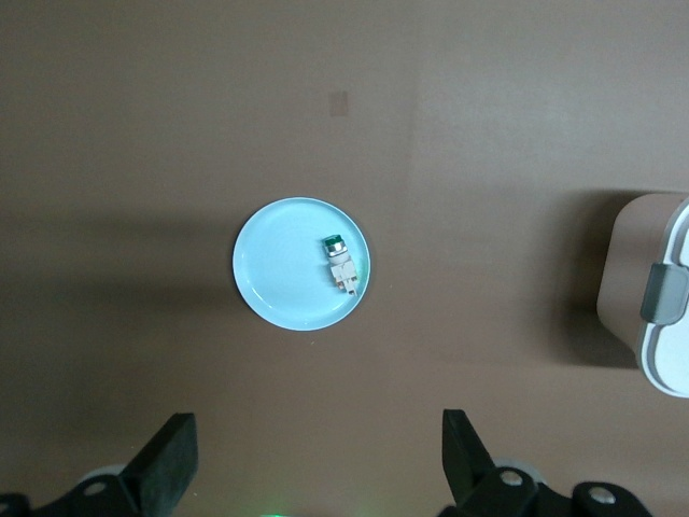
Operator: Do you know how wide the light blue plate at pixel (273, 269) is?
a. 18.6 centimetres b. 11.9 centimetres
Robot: a. 18.6 centimetres
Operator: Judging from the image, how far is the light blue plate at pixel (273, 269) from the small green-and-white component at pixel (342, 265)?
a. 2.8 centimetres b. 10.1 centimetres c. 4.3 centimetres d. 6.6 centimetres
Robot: b. 10.1 centimetres
